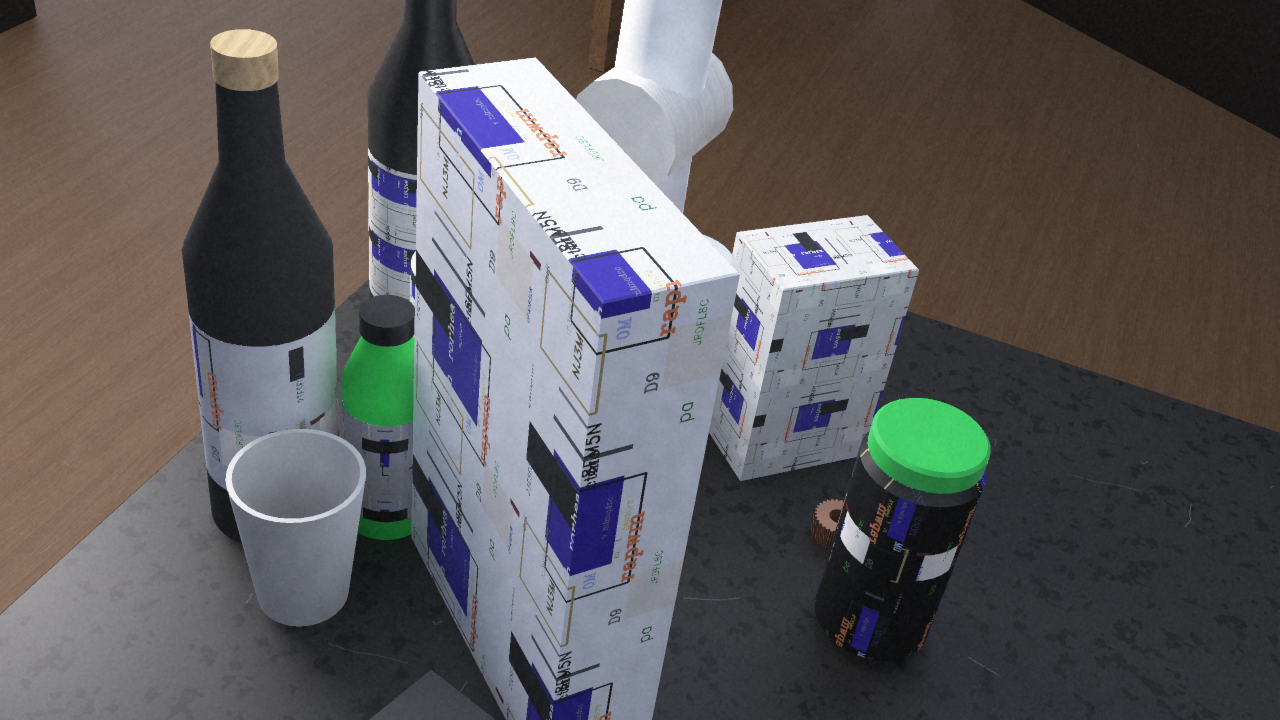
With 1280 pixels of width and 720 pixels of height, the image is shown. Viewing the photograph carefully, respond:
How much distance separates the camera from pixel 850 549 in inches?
28.72

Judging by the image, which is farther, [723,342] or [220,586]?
[220,586]

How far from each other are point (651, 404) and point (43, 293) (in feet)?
5.455

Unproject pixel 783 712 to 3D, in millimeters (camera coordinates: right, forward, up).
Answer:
(79, 731, -193)

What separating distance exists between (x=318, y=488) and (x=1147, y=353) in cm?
172.8

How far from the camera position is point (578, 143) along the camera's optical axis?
57.6 cm

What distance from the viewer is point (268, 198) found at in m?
0.658

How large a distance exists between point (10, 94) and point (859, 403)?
79.81 inches

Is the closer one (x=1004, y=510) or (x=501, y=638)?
(x=501, y=638)

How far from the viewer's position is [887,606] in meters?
0.733

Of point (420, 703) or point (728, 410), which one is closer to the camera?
point (420, 703)

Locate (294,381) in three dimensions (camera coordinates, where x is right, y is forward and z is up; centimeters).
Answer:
(-18.4, 71.2, -1.1)

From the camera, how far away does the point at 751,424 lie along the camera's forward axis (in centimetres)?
84.4

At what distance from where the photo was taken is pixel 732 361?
856mm

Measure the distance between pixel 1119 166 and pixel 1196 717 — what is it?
2083 mm

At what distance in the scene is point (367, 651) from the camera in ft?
2.397

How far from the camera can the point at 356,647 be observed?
73.2cm
